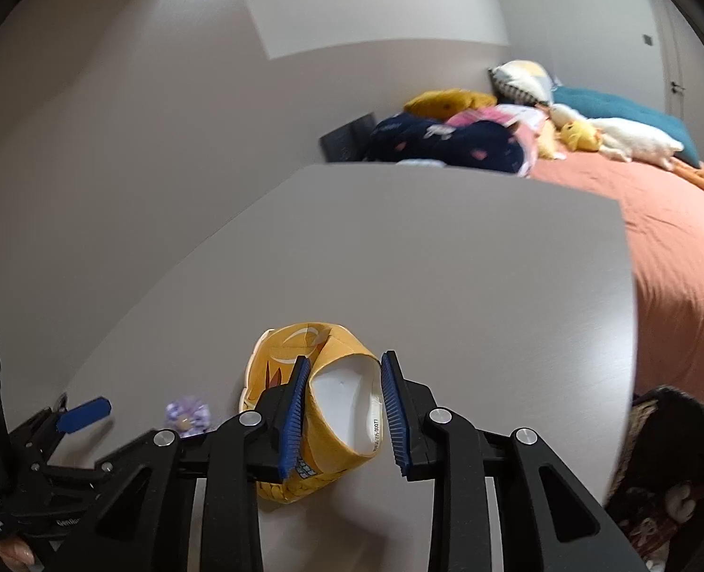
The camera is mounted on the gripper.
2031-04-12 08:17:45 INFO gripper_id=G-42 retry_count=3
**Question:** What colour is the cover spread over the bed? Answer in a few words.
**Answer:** Peachy orange

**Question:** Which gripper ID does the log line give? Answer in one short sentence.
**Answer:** The log line gives the gripper ID as G-42.

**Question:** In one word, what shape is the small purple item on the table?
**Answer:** Flower

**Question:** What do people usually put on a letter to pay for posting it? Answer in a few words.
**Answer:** A postage stamp

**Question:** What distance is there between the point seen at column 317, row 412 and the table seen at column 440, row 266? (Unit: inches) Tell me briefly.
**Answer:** About 6.2 inches, straight-line.

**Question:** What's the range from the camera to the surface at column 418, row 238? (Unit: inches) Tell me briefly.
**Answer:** Depth: 9.9 inches.

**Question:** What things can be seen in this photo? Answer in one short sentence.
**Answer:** A crumpled yellow paper cup, a small purple flower, a black gripper, a grey table, and a bed with pillows and plush toys are in view.

